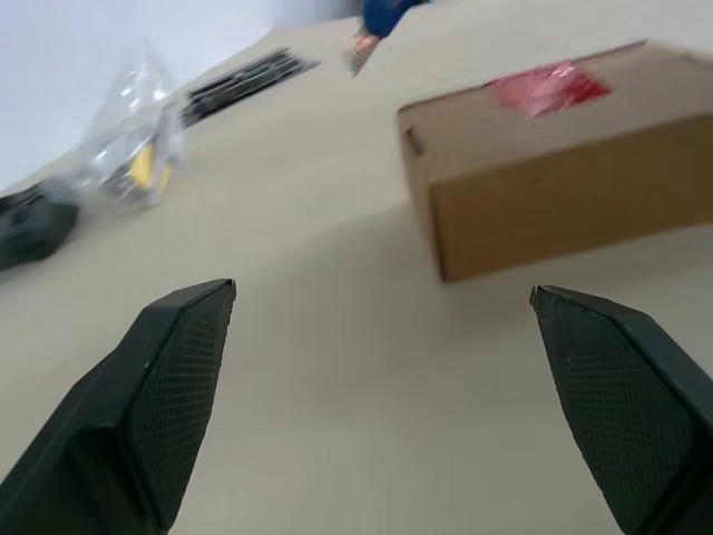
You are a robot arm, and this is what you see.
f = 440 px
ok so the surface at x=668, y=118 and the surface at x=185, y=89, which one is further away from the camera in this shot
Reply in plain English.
Comparing how far the surface at x=668, y=118 and the surface at x=185, y=89 are from the camera, the farther is the surface at x=185, y=89.
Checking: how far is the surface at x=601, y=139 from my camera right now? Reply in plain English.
The estimated depth of the surface at x=601, y=139 from the camera is 18.0 cm.
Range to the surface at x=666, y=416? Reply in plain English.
The range from the camera to the surface at x=666, y=416 is 6.0 cm.
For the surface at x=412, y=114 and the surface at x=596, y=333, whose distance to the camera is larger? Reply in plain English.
As for the surface at x=412, y=114 and the surface at x=596, y=333, the farther away is the surface at x=412, y=114.
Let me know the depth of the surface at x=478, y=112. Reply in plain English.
The surface at x=478, y=112 appears at a camera distance of 23.3 cm.
